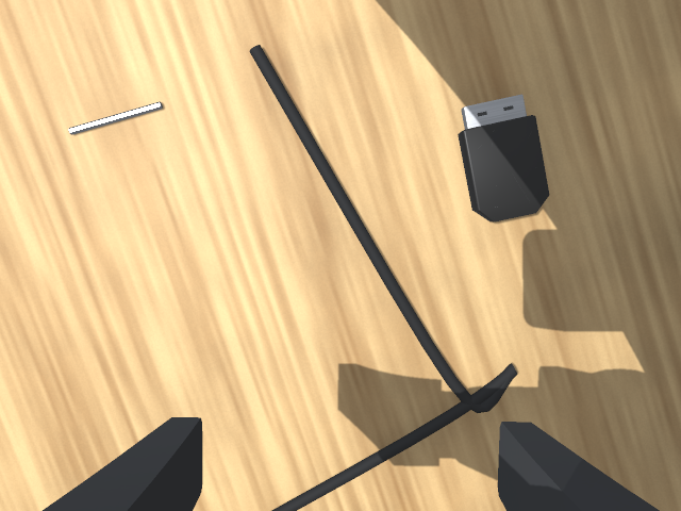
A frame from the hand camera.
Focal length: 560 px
The driver bit, left or right of the fingertips, and how much in centimetres?
Left: 9.2 cm
How far forward of the tool tip is the plug, along the tool axis in centimetres?
9.1 cm
What's the fingertip-to-target distance if the target is the spot at pixel (165, 217) in centimetres?
13.7 cm
Going 8 cm along the direction the fingers point: short of the driver bit still?
Yes
How long is a straight line from the fingertips to the spot at pixel (602, 162) in centimetres?
16.5 cm
Left or right: which way must the jaws travel to line up with the plug?
Right
how far ahead along the gripper direction is the spot at pixel (99, 126)
Give it in centimetres.
9.9 cm
